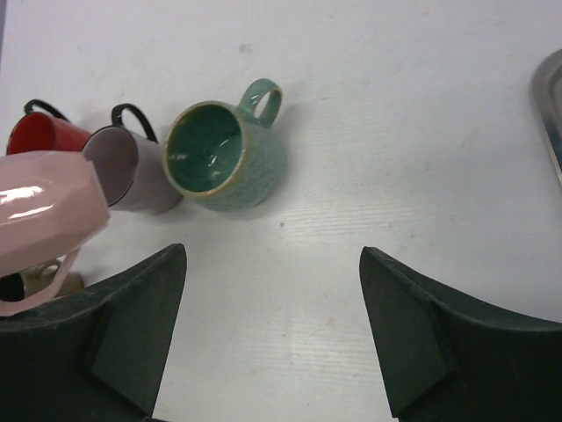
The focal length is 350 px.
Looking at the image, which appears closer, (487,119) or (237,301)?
(487,119)

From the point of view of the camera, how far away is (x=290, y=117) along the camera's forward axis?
0.39 m

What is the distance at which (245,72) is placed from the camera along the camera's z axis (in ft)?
1.36

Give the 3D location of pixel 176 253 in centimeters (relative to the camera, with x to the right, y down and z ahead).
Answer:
(-4.0, 1.7, 13.3)

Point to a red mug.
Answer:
[42,137]

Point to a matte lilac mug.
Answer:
(132, 172)

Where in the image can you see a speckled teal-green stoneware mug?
(224, 159)

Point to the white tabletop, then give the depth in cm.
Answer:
[396,132], 34.0 cm

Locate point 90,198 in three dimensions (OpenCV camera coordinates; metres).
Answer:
(-0.136, -0.008, 0.248)

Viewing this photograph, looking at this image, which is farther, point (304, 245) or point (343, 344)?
point (304, 245)

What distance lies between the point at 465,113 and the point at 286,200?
19.1 cm

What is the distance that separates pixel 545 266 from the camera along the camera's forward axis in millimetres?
282

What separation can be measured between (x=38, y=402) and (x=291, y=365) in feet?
1.04

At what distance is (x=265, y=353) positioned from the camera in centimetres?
35.9

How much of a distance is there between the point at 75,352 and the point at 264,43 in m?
0.41

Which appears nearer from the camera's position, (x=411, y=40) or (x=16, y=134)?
(x=411, y=40)

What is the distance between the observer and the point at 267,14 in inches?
16.29

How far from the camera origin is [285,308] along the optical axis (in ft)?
1.17

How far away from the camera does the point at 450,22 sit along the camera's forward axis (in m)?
0.34

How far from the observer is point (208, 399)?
0.38 metres

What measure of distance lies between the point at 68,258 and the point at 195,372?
0.643 feet
